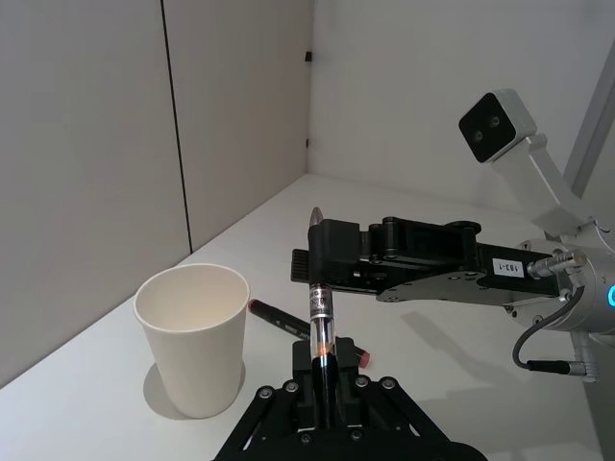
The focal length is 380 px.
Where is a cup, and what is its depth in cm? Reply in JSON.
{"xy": [190, 306], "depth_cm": 34.7}
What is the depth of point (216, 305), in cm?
34.8
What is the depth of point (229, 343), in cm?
29.5
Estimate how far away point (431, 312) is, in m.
0.481
